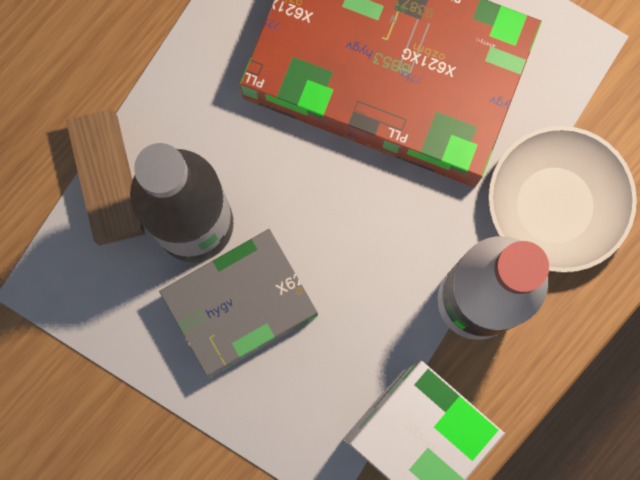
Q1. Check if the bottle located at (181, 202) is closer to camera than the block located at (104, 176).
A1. Yes

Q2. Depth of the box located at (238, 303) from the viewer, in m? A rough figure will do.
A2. 0.99 m

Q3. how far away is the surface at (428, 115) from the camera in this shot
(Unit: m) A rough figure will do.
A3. 1.00 m

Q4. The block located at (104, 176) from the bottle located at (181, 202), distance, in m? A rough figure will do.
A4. 0.18 m

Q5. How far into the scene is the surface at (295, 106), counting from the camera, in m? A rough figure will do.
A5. 1.00 m

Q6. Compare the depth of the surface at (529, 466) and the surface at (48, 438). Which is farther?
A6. The surface at (529, 466)

